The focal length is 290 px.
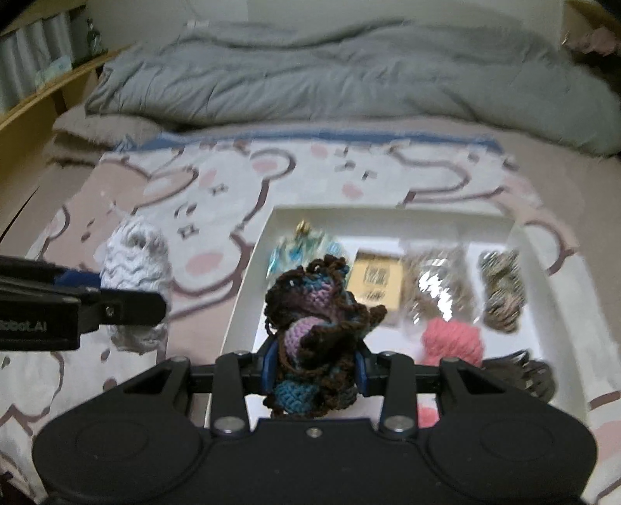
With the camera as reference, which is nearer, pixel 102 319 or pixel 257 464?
pixel 257 464

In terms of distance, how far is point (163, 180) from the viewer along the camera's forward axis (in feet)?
1.64

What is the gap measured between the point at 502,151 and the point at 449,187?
0.832 ft

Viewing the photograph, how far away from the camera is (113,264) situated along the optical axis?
0.435ft

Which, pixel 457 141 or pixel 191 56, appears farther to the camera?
pixel 191 56

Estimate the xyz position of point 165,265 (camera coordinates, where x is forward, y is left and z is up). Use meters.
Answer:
(0.150, 0.087, 0.002)

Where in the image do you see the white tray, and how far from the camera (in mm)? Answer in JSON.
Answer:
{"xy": [248, 280], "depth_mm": 280}

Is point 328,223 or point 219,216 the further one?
point 219,216

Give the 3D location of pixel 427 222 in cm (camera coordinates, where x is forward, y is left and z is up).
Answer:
(33.4, -13.5, 5.8)

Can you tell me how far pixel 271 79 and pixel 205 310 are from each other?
0.65m

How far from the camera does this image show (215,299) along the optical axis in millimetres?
314

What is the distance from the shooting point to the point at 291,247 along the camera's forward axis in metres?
0.33

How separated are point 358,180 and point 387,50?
616 mm

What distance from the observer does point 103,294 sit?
0.10m

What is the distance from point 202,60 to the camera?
672 millimetres

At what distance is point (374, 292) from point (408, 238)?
4.56 inches

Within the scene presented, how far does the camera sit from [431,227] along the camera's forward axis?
13.27 inches

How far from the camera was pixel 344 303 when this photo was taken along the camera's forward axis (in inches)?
4.68
